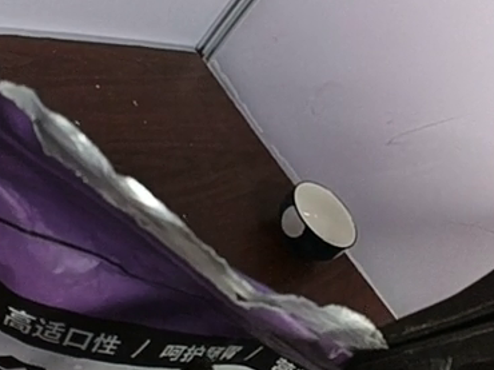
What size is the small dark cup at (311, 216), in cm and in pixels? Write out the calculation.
Real size ≈ 10.5 cm
Edges: (294, 190), (337, 255)
Size in pixels = sqrt((337 - 294)^2 + (255 - 190)^2) = 78 px
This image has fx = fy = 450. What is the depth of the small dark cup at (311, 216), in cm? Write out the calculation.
Distance from the camera = focal length * real size / size in pixels = 450 * 10.5 / 78 = 60.6 cm
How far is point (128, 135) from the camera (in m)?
0.540
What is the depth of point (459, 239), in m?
0.666
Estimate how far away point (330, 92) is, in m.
0.758
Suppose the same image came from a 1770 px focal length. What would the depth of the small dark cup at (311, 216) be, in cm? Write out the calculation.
Distance from the camera = focal length * real size / size in pixels = 1770 * 10.5 / 78 = 238.3 cm
